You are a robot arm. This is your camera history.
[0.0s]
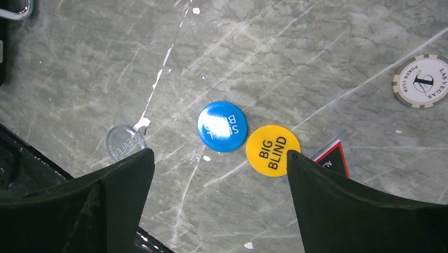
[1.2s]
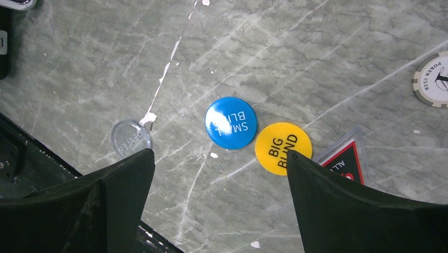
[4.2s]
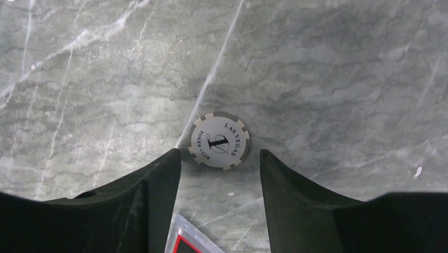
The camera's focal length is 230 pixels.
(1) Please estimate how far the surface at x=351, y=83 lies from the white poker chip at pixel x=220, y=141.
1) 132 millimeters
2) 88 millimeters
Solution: 2
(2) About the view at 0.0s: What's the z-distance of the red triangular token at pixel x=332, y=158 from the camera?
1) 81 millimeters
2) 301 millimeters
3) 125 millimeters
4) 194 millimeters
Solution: 4
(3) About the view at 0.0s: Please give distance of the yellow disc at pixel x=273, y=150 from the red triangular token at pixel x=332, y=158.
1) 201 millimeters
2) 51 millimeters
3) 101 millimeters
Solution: 2
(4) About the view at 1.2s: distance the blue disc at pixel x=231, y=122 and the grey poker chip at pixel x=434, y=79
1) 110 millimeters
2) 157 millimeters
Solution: 2
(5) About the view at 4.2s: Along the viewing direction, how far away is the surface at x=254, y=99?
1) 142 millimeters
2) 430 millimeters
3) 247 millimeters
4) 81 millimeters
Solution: 1
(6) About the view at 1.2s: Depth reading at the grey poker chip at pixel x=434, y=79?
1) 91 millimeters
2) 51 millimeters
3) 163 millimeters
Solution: 3
